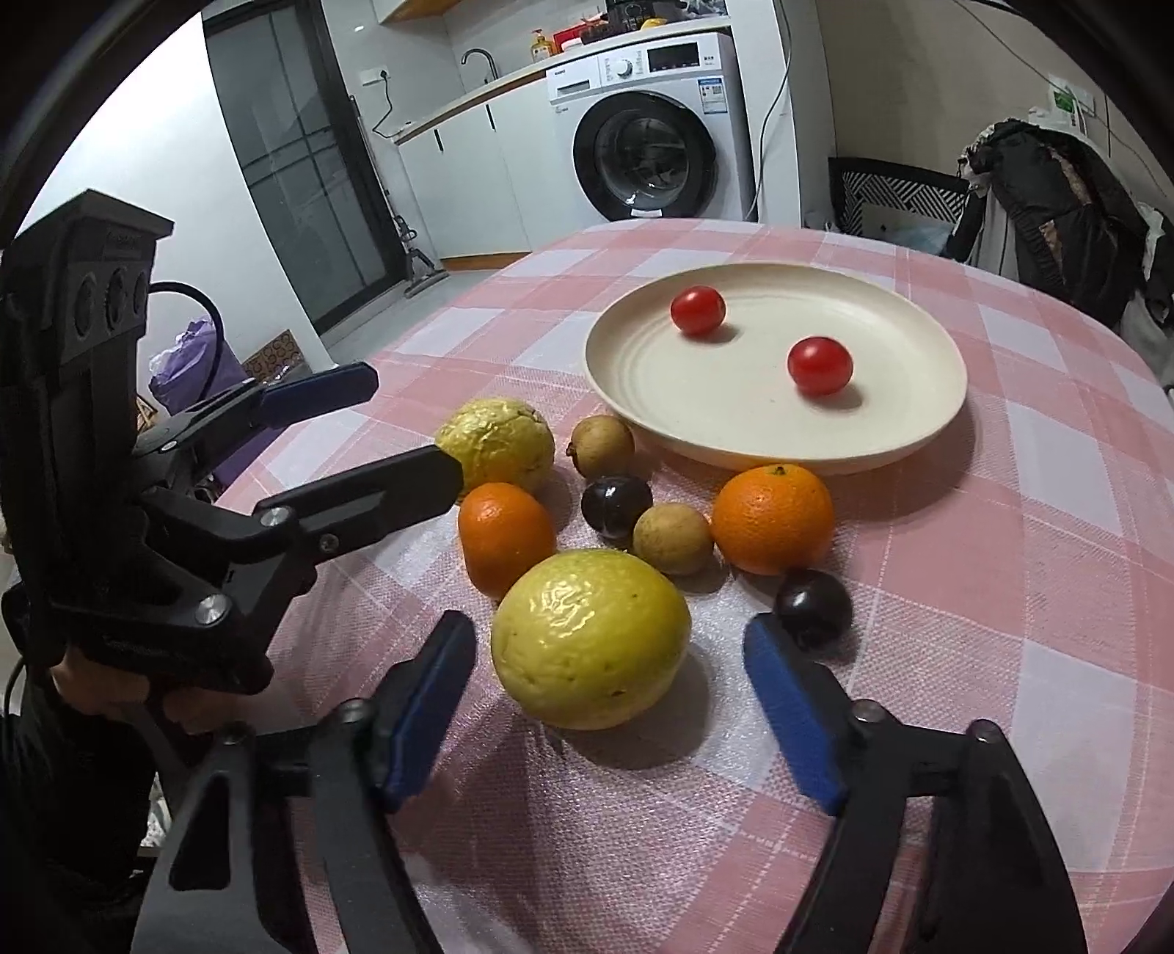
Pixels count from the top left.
Input: Order the cream plate and the orange at (772, 521) by distance to the camera: which is closest? Tell me briefly.
Output: The orange is nearer the lens.
Input: Is the breadth of the yellow fruit at (588, 637) smaller than 28mm? Return a boolean.
Output: False
Input: distance from the orange at (772, 521) to the yellow fruit at (588, 637), in mm? Roughly is fine. Tell me briefly.
Output: 62mm or so.
